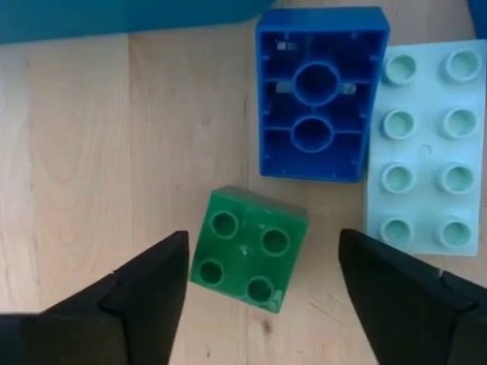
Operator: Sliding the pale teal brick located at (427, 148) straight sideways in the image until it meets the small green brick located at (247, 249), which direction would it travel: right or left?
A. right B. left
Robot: B.
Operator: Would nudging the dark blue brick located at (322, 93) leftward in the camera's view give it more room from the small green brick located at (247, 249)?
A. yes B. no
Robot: B.
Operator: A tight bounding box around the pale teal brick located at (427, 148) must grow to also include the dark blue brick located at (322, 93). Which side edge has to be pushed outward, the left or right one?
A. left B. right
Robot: A.
